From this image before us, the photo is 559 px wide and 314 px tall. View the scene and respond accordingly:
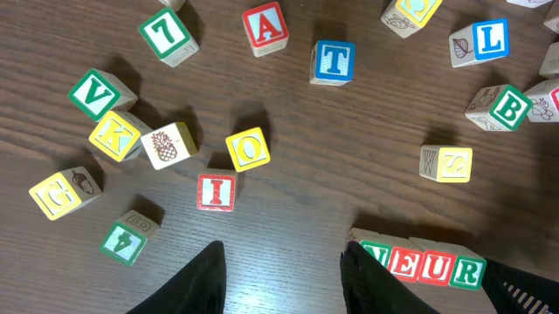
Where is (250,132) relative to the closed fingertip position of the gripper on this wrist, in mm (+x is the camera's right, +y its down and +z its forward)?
(-24, -54, 132)

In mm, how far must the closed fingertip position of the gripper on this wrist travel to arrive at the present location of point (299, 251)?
187

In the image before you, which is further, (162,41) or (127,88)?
(127,88)

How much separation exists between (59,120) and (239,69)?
0.535 ft

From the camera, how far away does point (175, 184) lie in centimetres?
25.8

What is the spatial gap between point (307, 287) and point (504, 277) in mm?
171

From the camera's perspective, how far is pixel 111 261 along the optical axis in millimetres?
262

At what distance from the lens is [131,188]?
0.256 metres

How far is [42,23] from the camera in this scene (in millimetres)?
235

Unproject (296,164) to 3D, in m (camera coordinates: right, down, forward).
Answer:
(0.014, 0.007, 0.263)

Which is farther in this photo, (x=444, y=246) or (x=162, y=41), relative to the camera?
(x=444, y=246)

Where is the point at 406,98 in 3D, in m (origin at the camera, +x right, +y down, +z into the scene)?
(0.116, -0.055, 0.262)

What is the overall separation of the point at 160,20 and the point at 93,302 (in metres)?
0.262

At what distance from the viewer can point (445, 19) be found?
10.09 inches

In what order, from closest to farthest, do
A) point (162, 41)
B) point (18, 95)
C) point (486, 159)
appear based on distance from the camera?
point (162, 41), point (18, 95), point (486, 159)

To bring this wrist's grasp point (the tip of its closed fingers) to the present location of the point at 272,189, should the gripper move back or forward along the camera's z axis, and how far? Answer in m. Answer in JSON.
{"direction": "forward", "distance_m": 0.169}

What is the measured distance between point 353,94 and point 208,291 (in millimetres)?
221

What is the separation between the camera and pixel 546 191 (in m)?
0.282

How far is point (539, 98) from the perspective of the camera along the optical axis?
0.820ft

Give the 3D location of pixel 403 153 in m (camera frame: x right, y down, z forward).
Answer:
(0.116, -0.003, 0.268)

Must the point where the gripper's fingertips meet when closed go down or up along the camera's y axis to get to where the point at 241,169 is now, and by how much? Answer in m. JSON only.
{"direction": "up", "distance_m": 0.024}

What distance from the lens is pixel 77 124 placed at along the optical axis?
0.246m

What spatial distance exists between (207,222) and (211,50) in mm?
156

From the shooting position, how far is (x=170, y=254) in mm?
265

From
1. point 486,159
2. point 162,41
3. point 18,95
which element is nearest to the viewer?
point 162,41

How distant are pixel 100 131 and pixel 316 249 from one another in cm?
21.3
